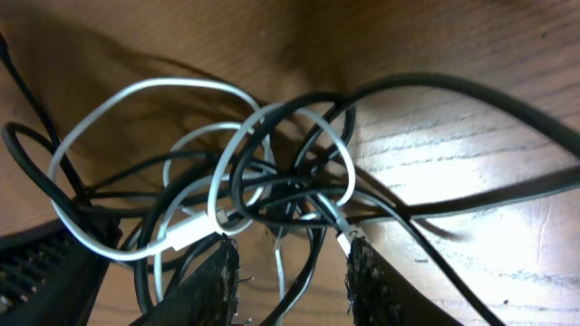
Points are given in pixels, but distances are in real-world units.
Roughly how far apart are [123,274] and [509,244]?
0.991 feet

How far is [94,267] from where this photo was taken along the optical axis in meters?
0.15

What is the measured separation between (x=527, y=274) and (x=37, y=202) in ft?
1.26

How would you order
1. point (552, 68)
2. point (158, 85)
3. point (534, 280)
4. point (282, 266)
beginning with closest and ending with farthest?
1. point (552, 68)
2. point (534, 280)
3. point (158, 85)
4. point (282, 266)

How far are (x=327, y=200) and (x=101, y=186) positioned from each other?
0.19 meters

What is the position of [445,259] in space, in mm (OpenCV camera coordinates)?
(85, 52, 156)

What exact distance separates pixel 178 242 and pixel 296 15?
0.12 m

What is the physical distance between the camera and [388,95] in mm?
135

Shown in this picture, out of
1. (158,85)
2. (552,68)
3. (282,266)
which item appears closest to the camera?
(552,68)

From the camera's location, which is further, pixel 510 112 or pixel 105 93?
pixel 105 93

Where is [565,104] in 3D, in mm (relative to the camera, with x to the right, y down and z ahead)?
(108, -22, 114)

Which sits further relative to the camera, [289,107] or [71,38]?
[71,38]

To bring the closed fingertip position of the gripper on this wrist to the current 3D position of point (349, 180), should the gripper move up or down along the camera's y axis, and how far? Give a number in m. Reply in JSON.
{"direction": "up", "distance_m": 0.025}

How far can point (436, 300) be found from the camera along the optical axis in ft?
0.55

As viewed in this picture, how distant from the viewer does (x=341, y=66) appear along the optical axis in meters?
0.14

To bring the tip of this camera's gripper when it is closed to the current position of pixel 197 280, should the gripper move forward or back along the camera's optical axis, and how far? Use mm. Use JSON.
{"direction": "back", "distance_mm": 25}

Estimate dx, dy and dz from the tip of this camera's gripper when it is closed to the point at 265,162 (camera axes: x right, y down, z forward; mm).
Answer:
(-11, -34, 58)

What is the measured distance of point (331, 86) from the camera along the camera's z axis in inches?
5.60

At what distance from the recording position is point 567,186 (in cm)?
12.3

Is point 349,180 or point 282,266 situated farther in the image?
point 282,266

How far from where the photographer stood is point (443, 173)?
139 mm

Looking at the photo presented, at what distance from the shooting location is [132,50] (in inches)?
6.87

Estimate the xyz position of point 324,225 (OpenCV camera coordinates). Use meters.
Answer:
(0.020, 0.034, 0.156)

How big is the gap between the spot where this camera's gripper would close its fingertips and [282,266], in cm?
11.1

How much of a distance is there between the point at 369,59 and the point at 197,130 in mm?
106

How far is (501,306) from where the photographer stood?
15.5 cm
